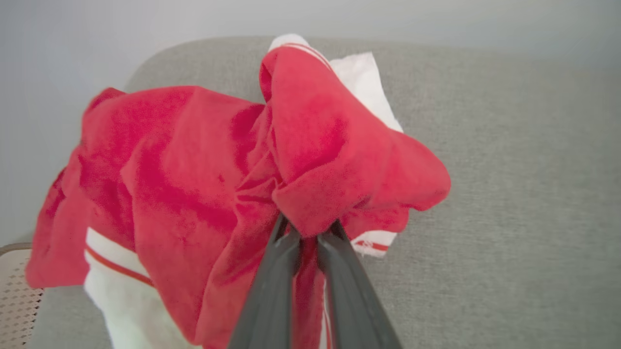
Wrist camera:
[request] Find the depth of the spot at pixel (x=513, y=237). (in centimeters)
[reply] 15.8
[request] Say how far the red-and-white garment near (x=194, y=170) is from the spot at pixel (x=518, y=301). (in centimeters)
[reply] 22.7
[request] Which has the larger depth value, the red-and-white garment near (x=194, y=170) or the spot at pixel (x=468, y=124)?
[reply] spot at pixel (x=468, y=124)
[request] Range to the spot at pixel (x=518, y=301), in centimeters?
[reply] 14.4
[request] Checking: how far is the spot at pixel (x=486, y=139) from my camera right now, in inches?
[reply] 7.4
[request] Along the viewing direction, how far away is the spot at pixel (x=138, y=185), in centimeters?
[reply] 16.1
